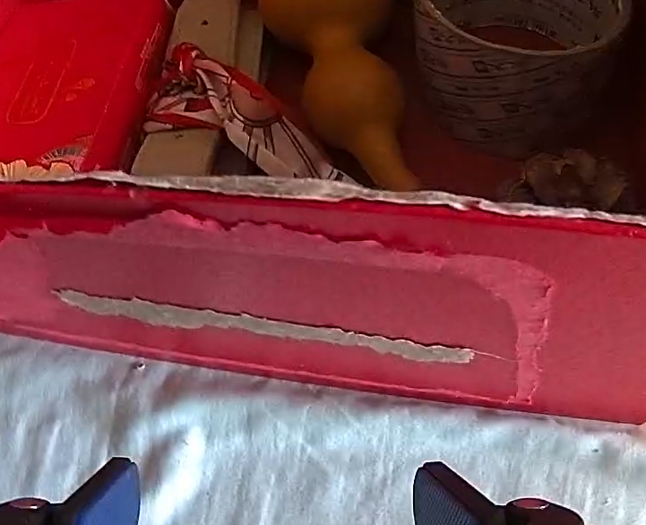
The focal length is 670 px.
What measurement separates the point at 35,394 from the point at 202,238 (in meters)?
0.156

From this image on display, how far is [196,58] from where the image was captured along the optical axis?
0.253 meters

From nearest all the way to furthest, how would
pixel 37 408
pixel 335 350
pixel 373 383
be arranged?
1. pixel 335 350
2. pixel 373 383
3. pixel 37 408

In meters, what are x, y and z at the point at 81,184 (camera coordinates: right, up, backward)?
(-0.048, 0.016, -0.127)

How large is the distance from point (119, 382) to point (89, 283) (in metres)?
0.080

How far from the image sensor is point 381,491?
21.3 centimetres

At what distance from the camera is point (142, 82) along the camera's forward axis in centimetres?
26.7

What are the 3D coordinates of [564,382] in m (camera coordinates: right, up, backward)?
(0.069, -0.033, -0.179)

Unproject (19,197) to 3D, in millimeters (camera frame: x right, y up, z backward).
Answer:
(-65, 15, -133)

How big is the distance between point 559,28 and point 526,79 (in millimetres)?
82

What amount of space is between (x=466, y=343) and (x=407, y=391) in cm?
5.7

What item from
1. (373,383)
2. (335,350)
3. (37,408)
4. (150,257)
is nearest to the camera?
(150,257)

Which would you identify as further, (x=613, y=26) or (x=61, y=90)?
(x=61, y=90)

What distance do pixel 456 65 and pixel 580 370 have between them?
11.7cm

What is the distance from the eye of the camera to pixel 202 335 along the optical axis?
0.659 feet

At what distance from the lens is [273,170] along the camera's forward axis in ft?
0.784

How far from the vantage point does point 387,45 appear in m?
0.283

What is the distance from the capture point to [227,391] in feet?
0.766

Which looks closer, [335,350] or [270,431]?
[335,350]

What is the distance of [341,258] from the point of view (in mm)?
132

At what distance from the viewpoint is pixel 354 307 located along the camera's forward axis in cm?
15.7

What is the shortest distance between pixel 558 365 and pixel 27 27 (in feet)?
0.879

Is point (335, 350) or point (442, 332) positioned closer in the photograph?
point (442, 332)
